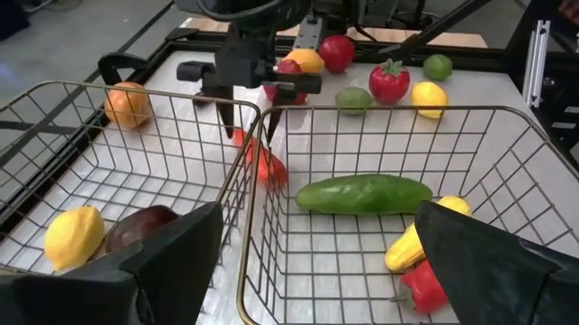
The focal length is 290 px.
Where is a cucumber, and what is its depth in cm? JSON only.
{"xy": [356, 194], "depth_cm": 33.9}
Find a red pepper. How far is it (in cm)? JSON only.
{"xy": [421, 288], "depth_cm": 28.0}
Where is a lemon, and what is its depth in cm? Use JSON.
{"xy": [75, 233], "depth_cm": 30.9}
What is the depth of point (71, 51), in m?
2.54
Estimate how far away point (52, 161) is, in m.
0.42
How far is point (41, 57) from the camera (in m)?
2.47
